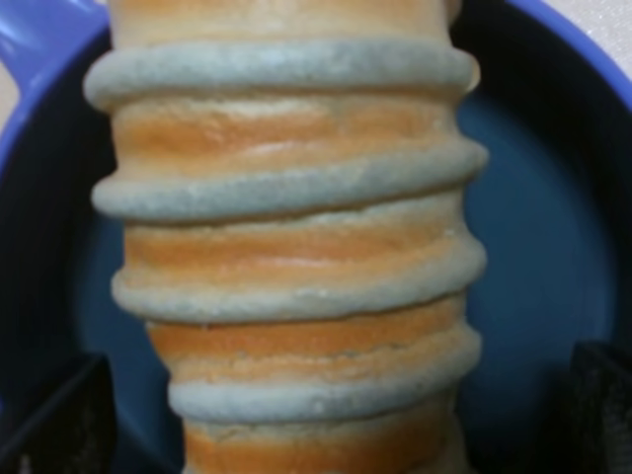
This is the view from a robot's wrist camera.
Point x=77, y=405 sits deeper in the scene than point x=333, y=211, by 0.021 m.
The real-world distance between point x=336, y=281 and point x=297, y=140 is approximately 0.020 m.
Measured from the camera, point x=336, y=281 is 0.080 m away.
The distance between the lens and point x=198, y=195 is 0.079 m.
